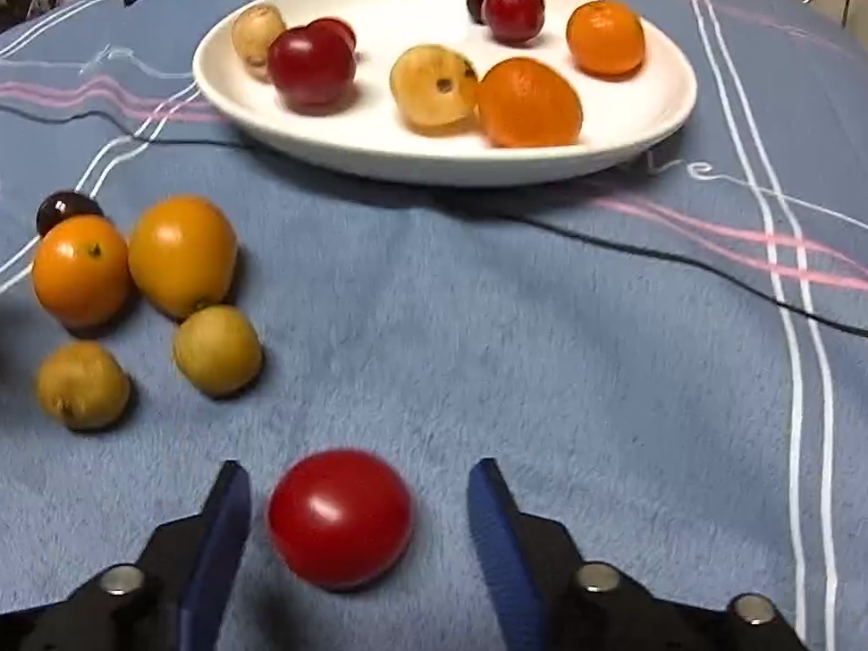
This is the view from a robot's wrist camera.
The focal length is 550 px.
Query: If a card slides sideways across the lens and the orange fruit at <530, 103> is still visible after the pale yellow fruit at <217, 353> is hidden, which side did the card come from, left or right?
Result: left
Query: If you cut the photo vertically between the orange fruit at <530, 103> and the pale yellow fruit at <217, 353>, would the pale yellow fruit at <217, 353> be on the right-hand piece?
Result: no
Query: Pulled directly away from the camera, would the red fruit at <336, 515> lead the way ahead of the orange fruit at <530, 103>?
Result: no
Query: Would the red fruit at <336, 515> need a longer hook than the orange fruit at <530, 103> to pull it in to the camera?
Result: no
